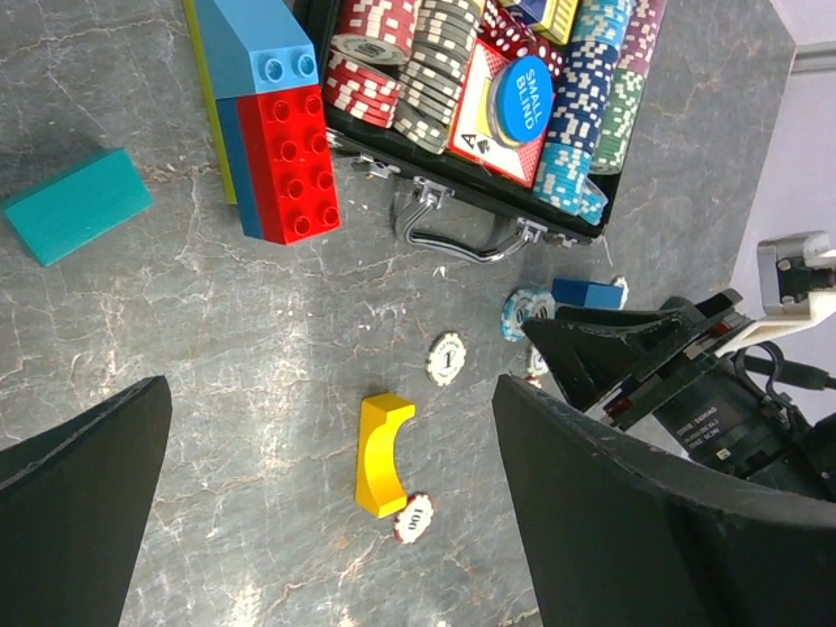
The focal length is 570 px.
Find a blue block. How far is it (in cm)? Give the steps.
Position in the image: (85, 201)
Edges: (19, 237), (136, 173)
Size in pixels = √((136 - 19)² + (237 - 173)²) = 133 px
Physical size ≈ 5.0 cm
Distance from the camera = focal length × physical size / size in pixels = 570 × 5.0 / 133 = 21.4 cm
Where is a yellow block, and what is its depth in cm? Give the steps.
Position in the image: (384, 410)
Edges: (380, 517), (389, 394)
Size in pixels = √((389 - 380)² + (517 - 394)²) = 123 px
Physical size ≈ 8.1 cm
Distance from the camera = focal length × physical size / size in pixels = 570 × 8.1 / 123 = 37.5 cm
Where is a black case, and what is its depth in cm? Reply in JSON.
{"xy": [446, 176], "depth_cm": 32.6}
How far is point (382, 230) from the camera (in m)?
0.348
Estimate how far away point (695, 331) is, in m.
0.317
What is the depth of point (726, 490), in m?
0.073
